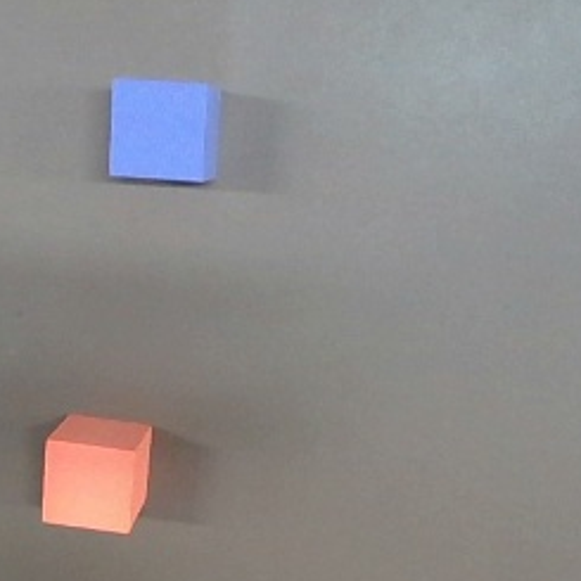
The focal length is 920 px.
Sliding the sky-blue cube at pixel (164, 124) over to the orange block at pixel (96, 456) would move it in the image in this vertical direction: down.
to get centred horizontally in the frame, the sky-blue cube at pixel (164, 124) needs to go right.
